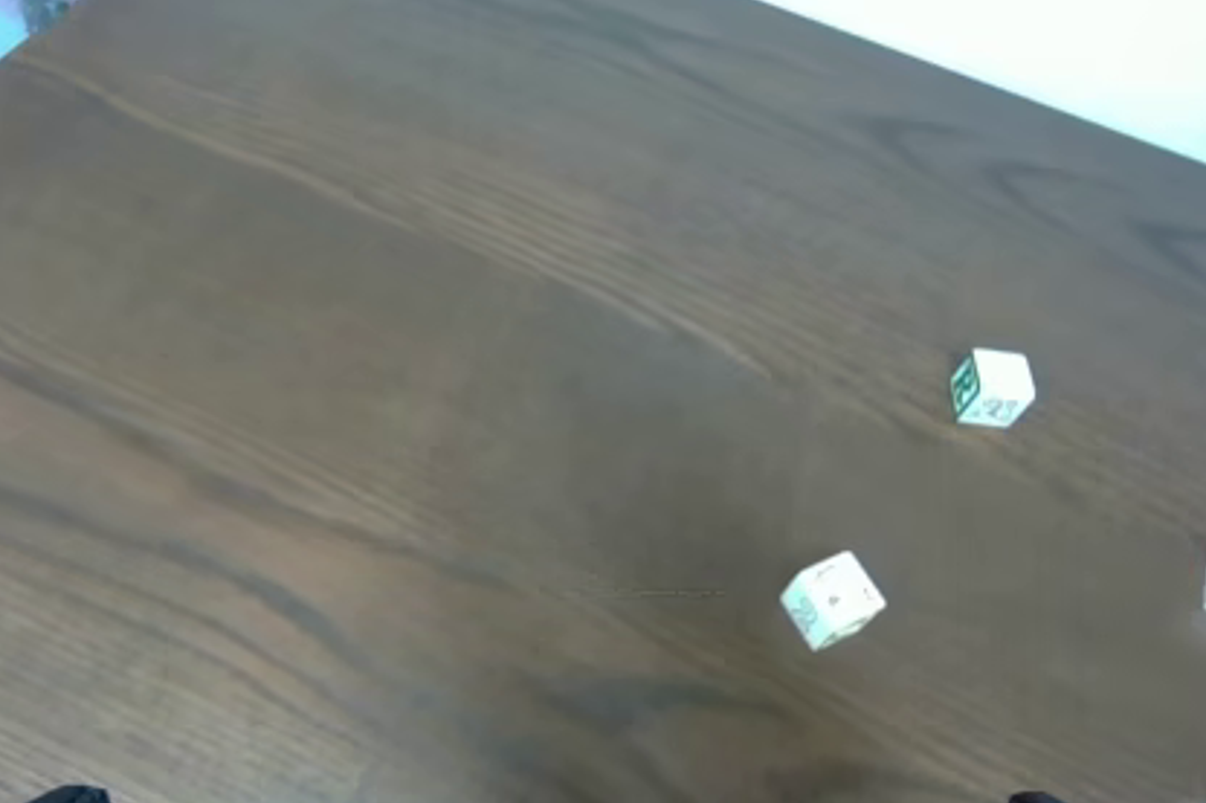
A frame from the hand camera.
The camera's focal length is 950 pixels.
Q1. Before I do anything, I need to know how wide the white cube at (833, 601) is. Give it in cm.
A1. about 4.0 cm

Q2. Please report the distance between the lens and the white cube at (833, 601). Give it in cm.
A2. about 42.7 cm

